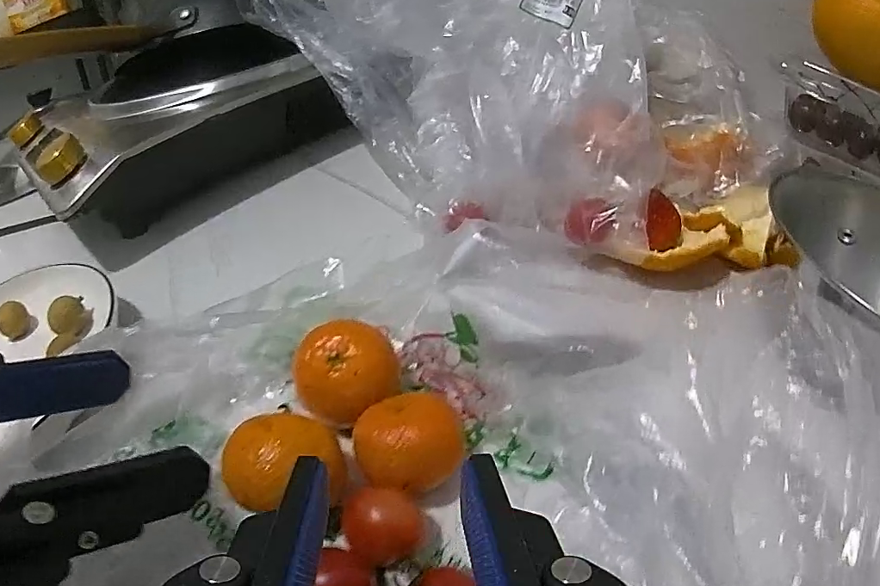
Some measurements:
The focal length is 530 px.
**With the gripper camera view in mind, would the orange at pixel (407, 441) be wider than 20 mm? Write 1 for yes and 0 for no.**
1

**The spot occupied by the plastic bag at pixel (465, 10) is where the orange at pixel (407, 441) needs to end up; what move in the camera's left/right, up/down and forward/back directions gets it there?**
right: 35 mm, up: 217 mm and forward: 78 mm

